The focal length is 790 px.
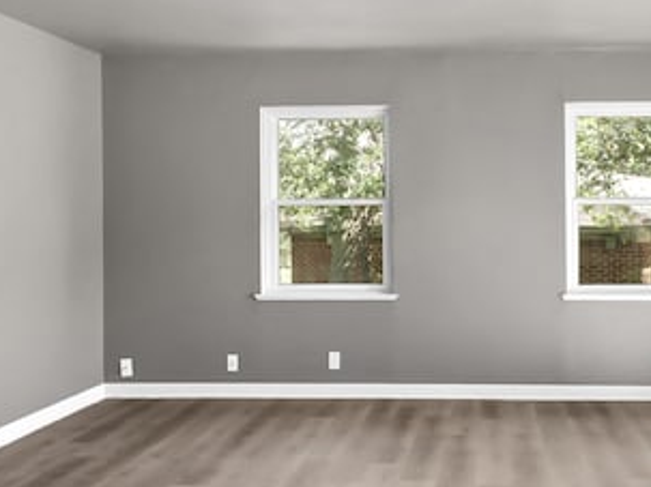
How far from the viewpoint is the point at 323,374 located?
5868 millimetres

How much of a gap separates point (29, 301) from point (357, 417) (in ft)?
7.10

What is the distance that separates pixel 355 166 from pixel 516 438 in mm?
2351

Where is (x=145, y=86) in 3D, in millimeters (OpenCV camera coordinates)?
(-1287, -1153, 6106)

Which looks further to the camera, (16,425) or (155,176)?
(155,176)

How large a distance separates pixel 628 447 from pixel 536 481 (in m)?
0.81

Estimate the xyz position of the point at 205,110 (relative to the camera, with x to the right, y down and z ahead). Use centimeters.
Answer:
(-85, -98, 602)

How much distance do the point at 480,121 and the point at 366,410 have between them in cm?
218

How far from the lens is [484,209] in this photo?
558 centimetres

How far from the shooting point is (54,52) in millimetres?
5587

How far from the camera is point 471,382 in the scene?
18.5 feet

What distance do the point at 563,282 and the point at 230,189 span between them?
98.9 inches

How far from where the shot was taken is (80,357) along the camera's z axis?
5.92 metres

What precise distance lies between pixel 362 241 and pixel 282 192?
700 mm

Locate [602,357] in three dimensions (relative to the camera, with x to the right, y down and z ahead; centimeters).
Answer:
(197, 82, 541)

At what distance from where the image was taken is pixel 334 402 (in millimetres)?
5731

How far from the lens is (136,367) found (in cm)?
614

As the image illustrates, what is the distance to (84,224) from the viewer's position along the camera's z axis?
5.99m

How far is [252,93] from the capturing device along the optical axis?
5.93 metres
